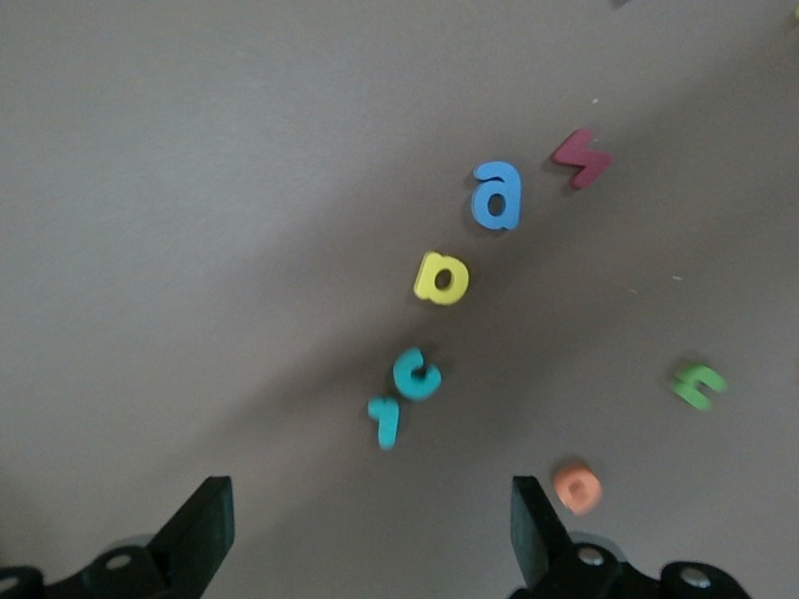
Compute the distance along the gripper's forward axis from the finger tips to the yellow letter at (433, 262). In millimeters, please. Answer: 91 mm.
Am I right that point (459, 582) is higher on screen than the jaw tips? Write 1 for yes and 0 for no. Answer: 0.
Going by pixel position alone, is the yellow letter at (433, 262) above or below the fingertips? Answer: Above.
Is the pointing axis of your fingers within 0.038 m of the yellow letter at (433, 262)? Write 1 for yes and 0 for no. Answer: 0
